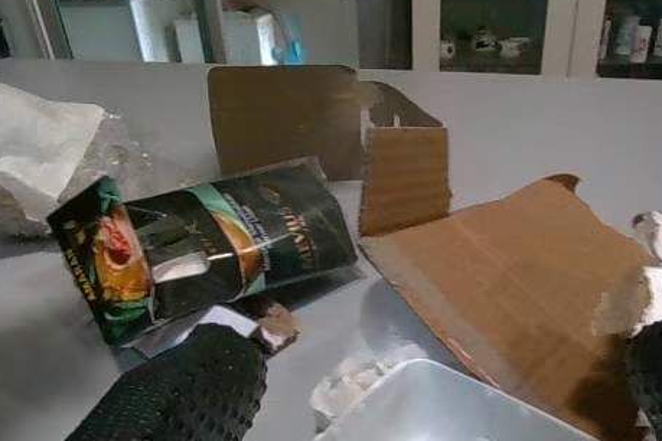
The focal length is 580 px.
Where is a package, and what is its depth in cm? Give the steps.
Location: (152, 260)
Opposite edges: (73, 275), (325, 186)
Span in the image = √((325 - 73)² + (275 - 186)²) = 267 px
Real span ≈ 9.3 cm
Depth = focal length × real span / span in the image = 580 × 9.3 / 267 = 20.2 cm
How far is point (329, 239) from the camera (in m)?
0.22
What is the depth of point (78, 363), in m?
0.19
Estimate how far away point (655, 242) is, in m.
0.15
